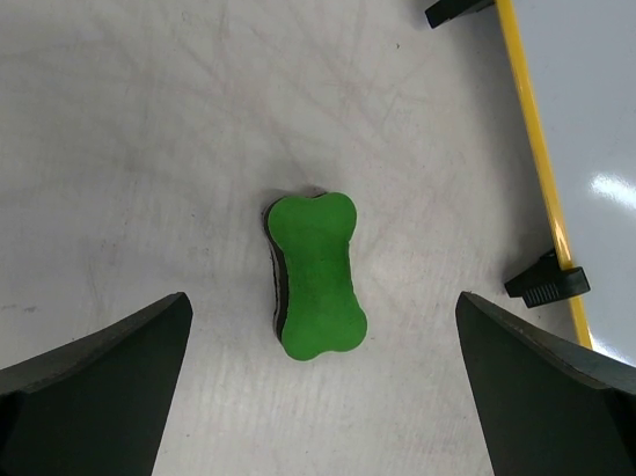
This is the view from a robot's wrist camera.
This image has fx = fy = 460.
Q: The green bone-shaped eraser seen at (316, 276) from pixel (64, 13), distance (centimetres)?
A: 14.2 centimetres
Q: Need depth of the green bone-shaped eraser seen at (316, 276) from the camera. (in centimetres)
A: 19.8 centimetres
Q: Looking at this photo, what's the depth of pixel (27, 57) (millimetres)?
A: 174 millimetres
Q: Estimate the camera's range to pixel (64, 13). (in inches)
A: 6.9 inches
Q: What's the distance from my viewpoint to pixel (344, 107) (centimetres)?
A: 21.3 centimetres
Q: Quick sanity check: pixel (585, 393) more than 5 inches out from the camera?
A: Nope
